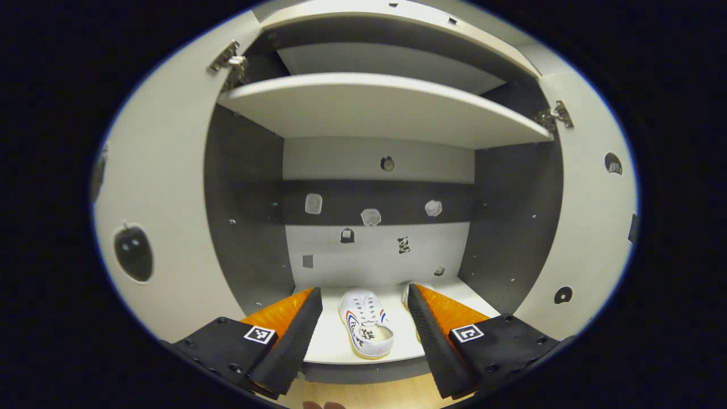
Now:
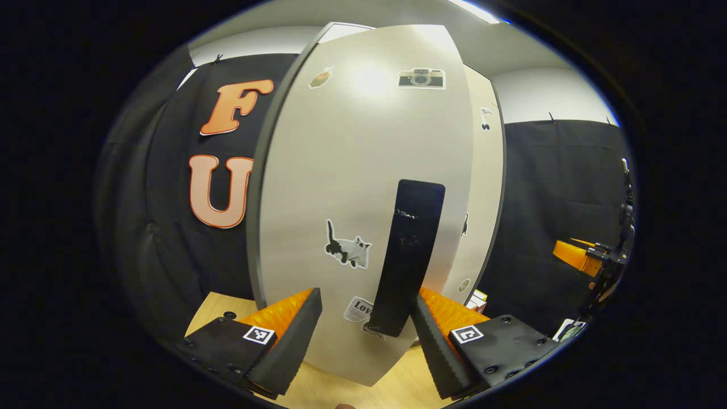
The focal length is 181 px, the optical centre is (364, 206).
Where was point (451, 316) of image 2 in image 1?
on the gripper
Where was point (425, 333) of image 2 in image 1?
on the gripper
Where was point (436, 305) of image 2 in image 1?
on the gripper
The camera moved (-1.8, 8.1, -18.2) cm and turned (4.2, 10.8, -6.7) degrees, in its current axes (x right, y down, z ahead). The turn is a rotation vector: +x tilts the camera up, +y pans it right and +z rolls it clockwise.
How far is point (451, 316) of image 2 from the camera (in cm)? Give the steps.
Same point in image 1: it moves with the camera, so can't triangulate
Depth ~ 8.8 cm
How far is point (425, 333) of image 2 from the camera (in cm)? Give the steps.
Same point in image 1: it moves with the camera, so can't triangulate
Depth ~ 8.2 cm
